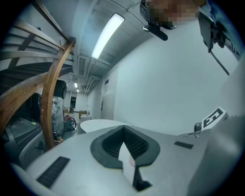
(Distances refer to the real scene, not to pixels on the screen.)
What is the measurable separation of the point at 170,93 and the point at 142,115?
37.8 cm

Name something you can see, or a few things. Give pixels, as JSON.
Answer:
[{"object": "table", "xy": [99, 123]}]

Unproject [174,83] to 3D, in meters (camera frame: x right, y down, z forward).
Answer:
(0.454, -0.135, 0.395)

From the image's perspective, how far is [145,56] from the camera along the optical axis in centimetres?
66.8

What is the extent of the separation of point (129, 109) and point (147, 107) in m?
0.273

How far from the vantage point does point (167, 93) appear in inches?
17.84

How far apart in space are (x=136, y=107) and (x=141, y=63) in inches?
24.35

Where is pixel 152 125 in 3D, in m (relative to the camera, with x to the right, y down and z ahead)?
(0.314, 0.278, 0.530)

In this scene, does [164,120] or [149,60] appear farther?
[149,60]

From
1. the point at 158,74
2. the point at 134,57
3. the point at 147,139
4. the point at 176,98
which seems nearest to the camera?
the point at 147,139

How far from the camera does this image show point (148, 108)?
23.43 inches

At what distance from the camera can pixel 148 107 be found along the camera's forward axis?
0.598m

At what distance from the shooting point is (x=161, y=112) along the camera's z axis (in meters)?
0.482

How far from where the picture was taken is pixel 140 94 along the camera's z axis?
704 millimetres

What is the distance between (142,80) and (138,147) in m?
0.730

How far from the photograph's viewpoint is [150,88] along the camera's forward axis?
598 mm

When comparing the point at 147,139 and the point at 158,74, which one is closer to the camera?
the point at 147,139

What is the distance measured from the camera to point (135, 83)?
2.574ft
